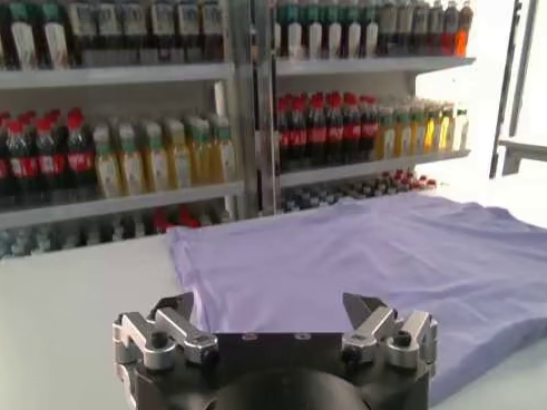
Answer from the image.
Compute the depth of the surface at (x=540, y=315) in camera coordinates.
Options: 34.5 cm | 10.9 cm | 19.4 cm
34.5 cm
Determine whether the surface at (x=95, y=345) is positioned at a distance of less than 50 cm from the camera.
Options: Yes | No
Yes
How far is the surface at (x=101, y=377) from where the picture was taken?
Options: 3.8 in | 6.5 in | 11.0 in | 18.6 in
11.0 in
